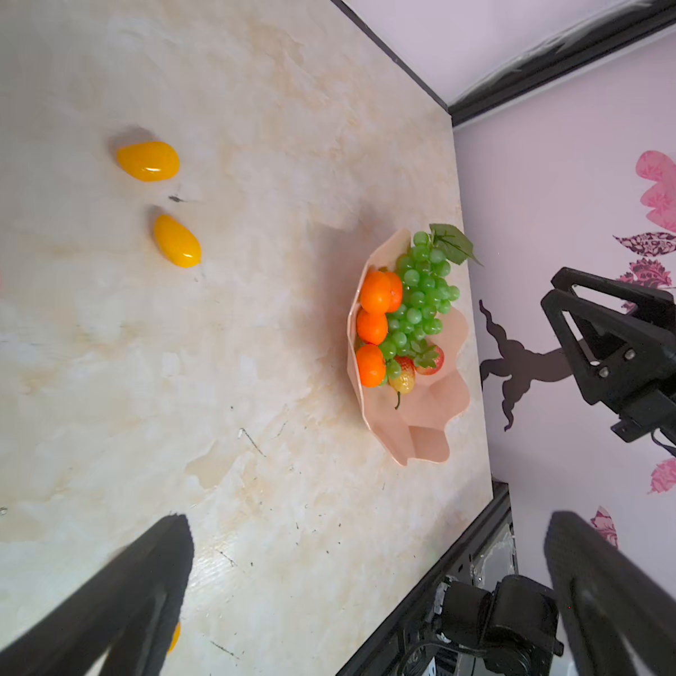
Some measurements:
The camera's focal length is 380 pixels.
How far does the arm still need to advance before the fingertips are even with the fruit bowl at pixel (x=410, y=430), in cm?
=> The fruit bowl at pixel (x=410, y=430): 28.9cm.
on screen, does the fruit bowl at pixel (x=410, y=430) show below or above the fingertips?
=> In the 2D image, the fruit bowl at pixel (x=410, y=430) is above the fingertips.
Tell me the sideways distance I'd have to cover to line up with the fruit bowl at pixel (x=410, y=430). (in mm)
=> Probably 57mm right.
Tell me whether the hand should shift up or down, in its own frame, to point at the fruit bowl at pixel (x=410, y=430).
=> Shift down.
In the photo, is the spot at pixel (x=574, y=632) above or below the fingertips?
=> The spot at pixel (x=574, y=632) appears below the fingertips in the photo.
